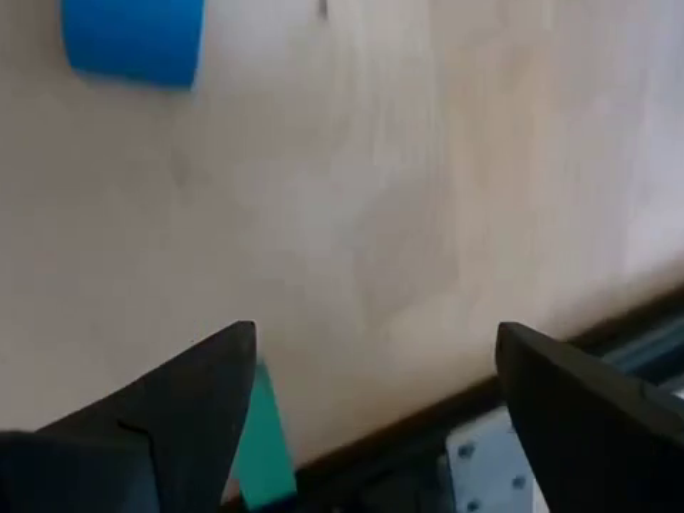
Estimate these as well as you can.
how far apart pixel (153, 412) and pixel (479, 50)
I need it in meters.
Straight line: 0.150 m.

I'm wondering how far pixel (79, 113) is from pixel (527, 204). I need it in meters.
Close to 0.168 m.

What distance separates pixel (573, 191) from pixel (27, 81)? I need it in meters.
About 0.202 m.

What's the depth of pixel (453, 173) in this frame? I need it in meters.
Approximately 0.175 m.

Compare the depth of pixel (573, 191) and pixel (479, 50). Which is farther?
The farther one is pixel (573, 191).

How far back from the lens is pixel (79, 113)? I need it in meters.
Depth: 0.123 m.

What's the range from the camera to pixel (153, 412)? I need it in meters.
Around 0.063 m.

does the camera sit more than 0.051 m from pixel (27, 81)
Yes.

